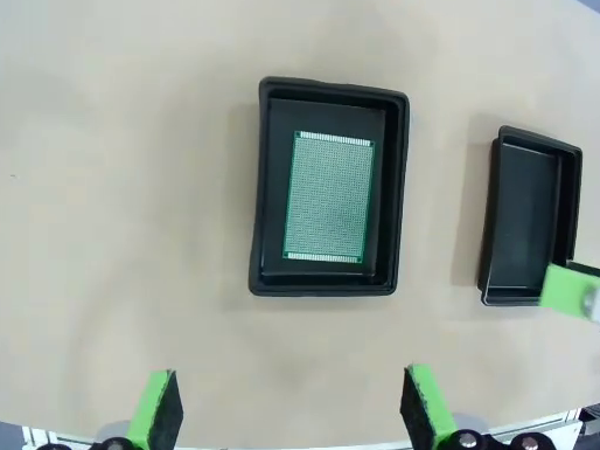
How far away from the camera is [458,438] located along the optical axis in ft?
0.316

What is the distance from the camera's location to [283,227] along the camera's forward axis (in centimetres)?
39.0

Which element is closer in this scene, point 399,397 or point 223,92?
point 223,92

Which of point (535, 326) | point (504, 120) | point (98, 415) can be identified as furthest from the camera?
point (535, 326)

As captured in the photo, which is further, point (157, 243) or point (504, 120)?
point (504, 120)

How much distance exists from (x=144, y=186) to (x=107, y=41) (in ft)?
0.476

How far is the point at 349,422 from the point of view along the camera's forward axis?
431 millimetres

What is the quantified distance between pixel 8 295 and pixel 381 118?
1.346 ft

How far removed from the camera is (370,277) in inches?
15.88

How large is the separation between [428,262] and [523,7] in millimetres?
339

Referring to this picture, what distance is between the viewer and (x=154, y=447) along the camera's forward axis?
10.4cm

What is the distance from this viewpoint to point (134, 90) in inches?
13.86

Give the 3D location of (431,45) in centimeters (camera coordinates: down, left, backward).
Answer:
(-19.0, -13.8, -40.2)

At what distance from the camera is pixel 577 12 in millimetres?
437

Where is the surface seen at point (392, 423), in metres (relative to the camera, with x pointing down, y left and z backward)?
(0.229, -0.109, -0.442)

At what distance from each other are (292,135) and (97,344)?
27.7cm

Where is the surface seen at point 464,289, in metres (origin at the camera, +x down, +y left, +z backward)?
(0.070, -0.182, -0.438)

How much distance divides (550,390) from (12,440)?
5.702 ft

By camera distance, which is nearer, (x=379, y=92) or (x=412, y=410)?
(x=412, y=410)

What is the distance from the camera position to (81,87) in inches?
13.43

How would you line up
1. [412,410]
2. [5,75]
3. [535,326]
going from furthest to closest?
[535,326] > [5,75] > [412,410]

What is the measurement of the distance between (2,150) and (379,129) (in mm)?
370

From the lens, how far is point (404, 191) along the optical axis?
1.353 ft
